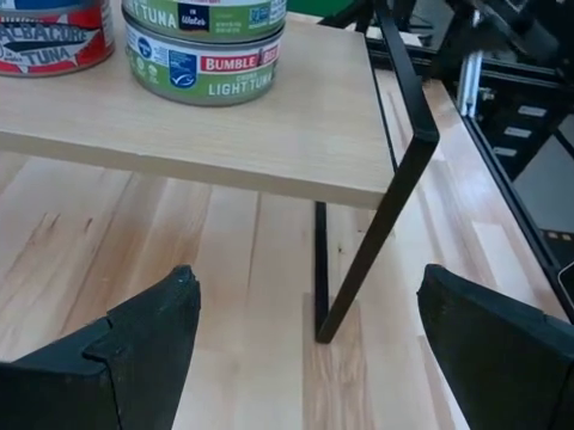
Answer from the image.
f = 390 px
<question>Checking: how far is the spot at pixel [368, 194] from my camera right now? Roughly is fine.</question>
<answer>~0.19m</answer>
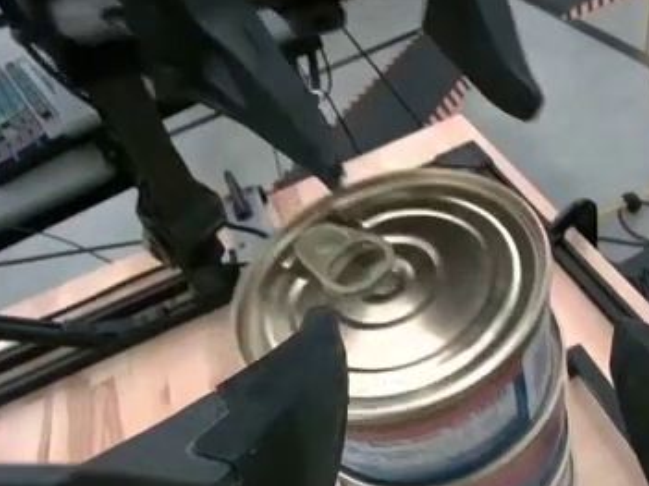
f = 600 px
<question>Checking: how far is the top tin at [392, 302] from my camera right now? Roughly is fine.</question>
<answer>~0.15m</answer>
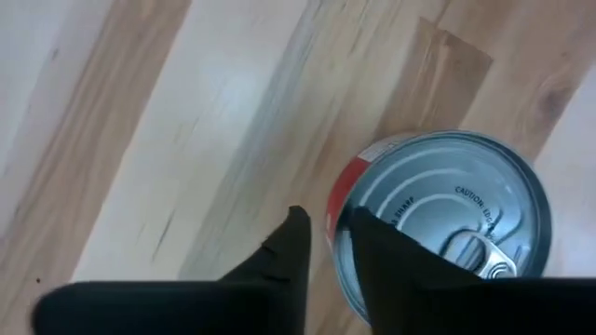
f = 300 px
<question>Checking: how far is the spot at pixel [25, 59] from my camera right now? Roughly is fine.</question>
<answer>~0.12m</answer>
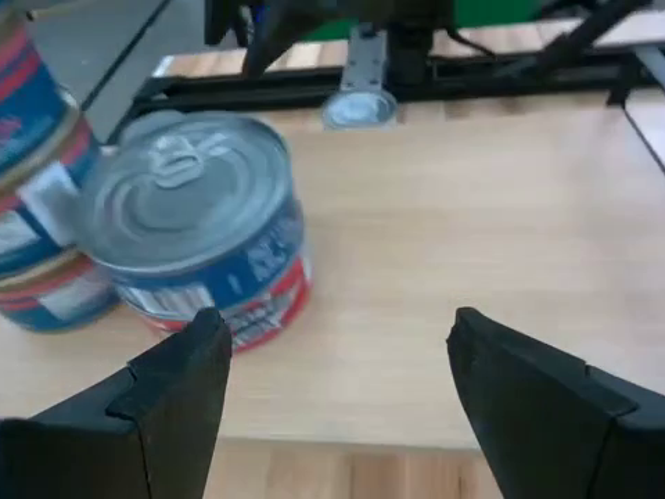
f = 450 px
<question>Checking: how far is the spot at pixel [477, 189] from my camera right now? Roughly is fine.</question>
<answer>~0.23m</answer>
